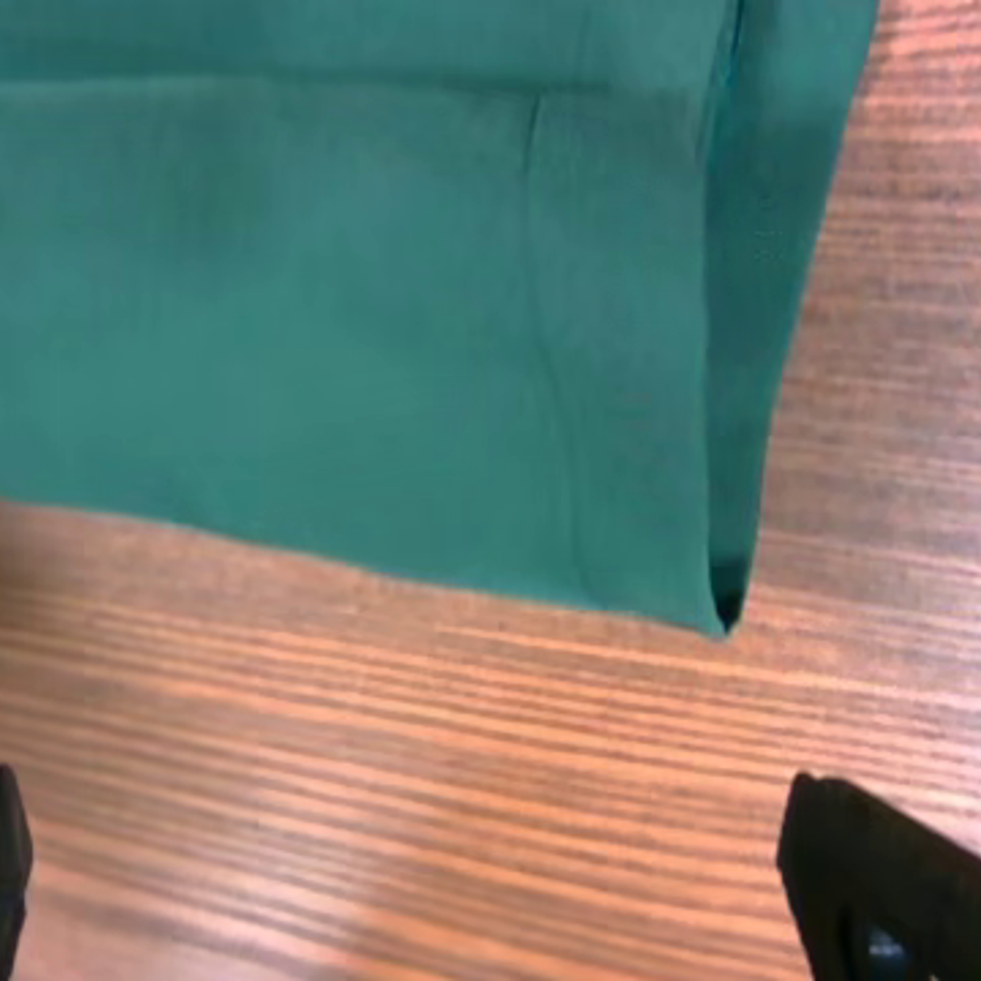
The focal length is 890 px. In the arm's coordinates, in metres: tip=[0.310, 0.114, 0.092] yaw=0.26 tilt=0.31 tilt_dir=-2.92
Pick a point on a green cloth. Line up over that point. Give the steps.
Green cloth: pixel (303, 273)
Spot straight below the gripper: (573, 474)
Error right in the image ~ -0.057 m
Error up in the image ~ 0.037 m
Image right, in the arm's axes = (cos(yaw), sin(yaw)) = (cos(0.26), sin(0.26)) = (0.966, 0.257)
Image up, in the arm's axes = (-sin(yaw), cos(yaw)) = (-0.257, 0.966)
Move = error right * image right + error up * image up = -0.057 * (0.966, 0.257) + 0.037 * (-0.257, 0.966) = (-0.065, 0.021) m
Goal = tip + move = (0.310, 0.114) + (-0.065, 0.021) = (0.245, 0.135) m
Distance to move = sqrt((-0.065)**2 + 0.021**2) = 0.068 m
Already lined up (within 0.02 m)? 0.068 >= 0.02, so no
